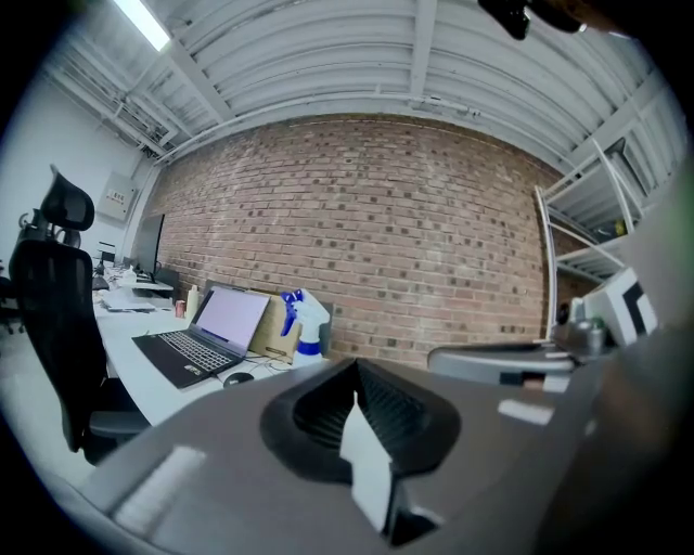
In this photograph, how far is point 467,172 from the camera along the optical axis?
834mm

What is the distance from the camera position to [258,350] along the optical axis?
1.826 ft

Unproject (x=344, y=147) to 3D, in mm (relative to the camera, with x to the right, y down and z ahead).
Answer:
(-30, -881, 940)

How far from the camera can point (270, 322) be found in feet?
1.940

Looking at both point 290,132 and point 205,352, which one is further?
point 290,132

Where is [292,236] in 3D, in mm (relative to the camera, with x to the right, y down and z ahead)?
(-318, -230, 880)

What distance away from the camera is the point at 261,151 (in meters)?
1.021

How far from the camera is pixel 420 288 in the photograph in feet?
2.539

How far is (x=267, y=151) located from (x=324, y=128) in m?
0.479

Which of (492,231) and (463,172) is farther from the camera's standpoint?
(463,172)

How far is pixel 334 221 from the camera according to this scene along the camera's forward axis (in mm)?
869

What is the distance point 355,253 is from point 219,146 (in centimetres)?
180.5

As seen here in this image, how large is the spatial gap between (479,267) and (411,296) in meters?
0.435

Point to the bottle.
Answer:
(306, 326)

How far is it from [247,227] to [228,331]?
69.1 cm

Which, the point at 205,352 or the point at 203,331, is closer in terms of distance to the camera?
the point at 205,352

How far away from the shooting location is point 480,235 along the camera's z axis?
776 millimetres

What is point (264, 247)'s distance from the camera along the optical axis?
2.921ft
